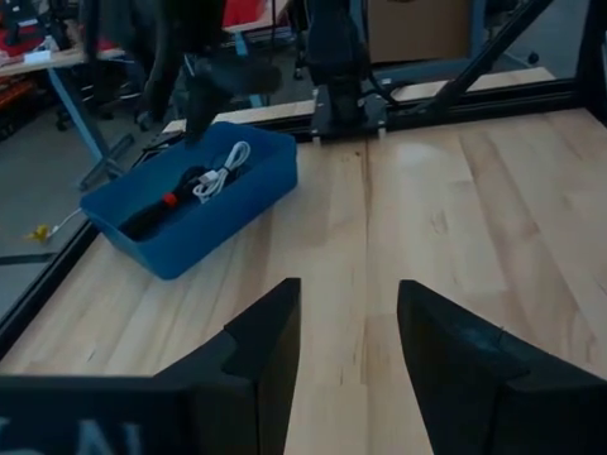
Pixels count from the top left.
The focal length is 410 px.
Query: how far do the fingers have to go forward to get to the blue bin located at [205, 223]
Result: About 365 mm.
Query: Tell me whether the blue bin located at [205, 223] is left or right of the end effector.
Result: Left.
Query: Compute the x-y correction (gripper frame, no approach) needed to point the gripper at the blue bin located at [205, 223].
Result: 147 mm left, 101 mm down.
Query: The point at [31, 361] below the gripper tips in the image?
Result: Yes.
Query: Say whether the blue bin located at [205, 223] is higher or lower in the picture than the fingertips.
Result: Higher.
